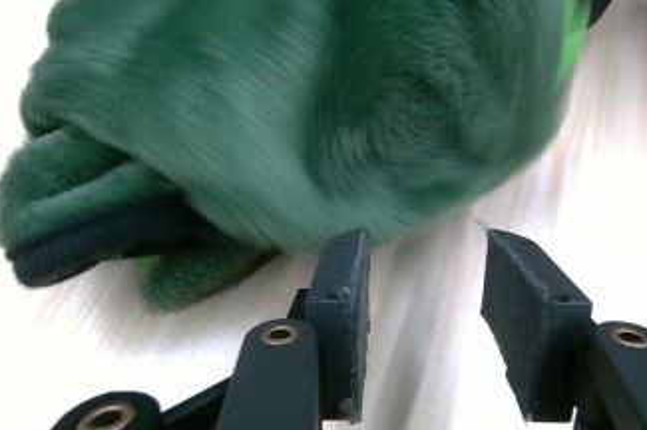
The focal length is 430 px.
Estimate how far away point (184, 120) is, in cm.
10.0
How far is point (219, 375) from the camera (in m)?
0.13
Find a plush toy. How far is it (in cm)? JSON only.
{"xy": [251, 126], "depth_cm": 10.5}
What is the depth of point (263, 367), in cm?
6.2
